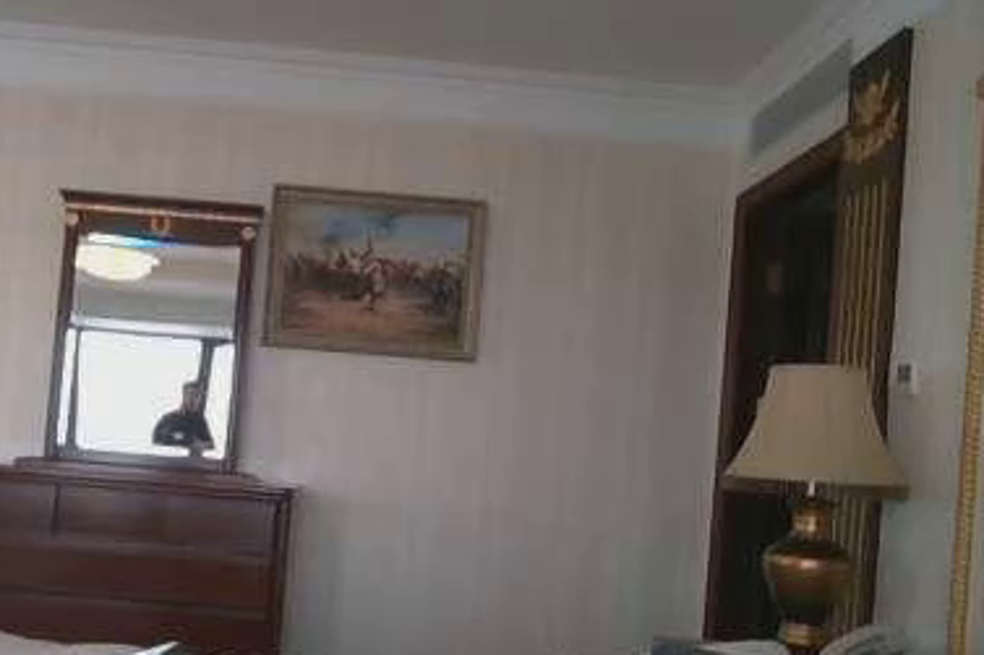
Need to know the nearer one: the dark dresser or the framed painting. the dark dresser
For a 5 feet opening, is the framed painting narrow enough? yes
